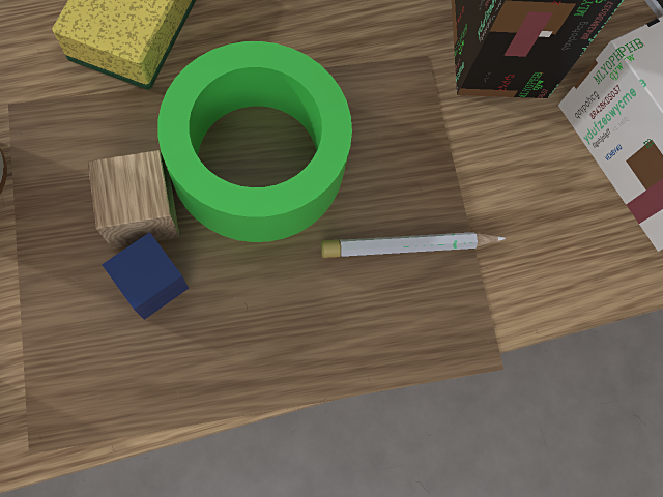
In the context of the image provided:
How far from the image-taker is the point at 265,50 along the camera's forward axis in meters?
0.41

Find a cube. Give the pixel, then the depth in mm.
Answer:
(133,198), 388 mm

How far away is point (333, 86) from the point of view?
40.9 centimetres

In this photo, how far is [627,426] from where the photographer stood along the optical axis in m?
1.12

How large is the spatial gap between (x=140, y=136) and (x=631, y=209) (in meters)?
0.32

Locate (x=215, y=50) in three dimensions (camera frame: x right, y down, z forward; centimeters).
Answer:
(-6.8, -11.7, 41.0)

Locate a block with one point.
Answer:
(145,275)

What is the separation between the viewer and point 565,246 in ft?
1.46

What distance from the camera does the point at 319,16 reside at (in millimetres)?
479

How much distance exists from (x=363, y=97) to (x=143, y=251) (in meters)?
0.18

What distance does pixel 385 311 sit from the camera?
42.3 cm

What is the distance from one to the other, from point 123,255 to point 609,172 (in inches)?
12.26

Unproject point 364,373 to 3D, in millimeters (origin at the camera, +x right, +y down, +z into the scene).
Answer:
(19, 74, 411)

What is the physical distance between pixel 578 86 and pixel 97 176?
0.30m

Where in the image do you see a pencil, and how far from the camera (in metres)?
[405,243], 0.425 metres

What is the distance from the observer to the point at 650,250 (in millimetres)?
449

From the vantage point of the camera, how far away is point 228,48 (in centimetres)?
41.1
